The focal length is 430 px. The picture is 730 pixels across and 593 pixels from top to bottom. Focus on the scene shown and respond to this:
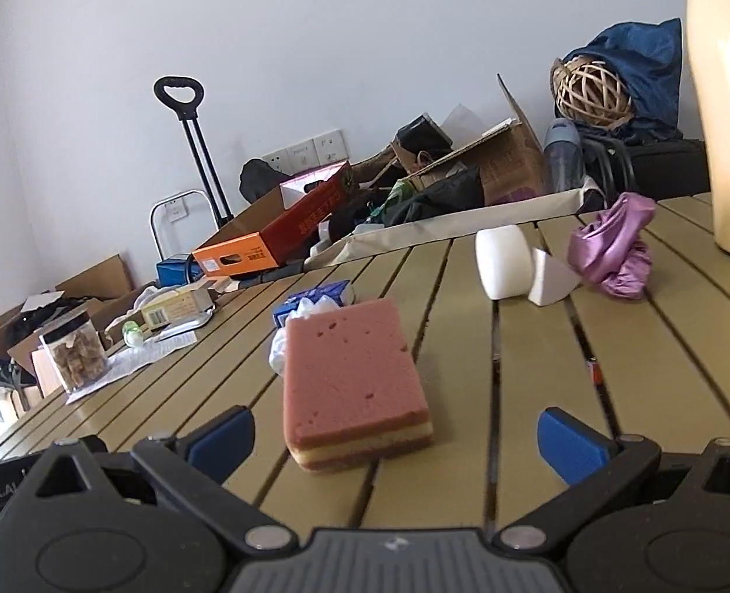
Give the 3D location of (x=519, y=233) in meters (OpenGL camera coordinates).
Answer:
(0.125, 0.052, -0.336)

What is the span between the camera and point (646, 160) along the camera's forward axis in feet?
2.073

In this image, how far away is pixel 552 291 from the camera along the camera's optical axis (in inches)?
12.73

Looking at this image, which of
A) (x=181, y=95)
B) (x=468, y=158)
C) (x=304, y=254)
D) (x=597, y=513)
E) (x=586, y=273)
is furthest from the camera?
(x=181, y=95)

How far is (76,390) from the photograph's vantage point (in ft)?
1.644

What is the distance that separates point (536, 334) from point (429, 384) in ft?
0.282

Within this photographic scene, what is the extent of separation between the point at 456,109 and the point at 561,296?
756mm

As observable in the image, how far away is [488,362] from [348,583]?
0.241 m

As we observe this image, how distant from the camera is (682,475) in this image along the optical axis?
0.223 ft

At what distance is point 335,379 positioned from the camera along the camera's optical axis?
0.733 ft

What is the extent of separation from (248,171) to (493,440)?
116.0 centimetres

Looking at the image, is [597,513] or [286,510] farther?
[286,510]

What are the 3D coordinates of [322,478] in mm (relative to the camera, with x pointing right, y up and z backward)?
(-23, -95, -212)

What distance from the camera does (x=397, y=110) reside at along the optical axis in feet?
3.625

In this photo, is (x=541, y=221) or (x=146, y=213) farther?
(x=146, y=213)

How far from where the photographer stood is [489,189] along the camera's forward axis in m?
0.723

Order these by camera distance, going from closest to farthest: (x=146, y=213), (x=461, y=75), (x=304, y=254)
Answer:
(x=304, y=254) < (x=461, y=75) < (x=146, y=213)

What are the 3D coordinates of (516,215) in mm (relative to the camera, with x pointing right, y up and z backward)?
(224, 123, -612)

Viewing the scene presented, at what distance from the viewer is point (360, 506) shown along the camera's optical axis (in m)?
0.185

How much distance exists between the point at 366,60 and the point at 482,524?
1.185m

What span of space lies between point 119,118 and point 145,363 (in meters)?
1.262

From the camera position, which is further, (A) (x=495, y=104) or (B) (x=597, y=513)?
(A) (x=495, y=104)

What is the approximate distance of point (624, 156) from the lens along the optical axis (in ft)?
1.659
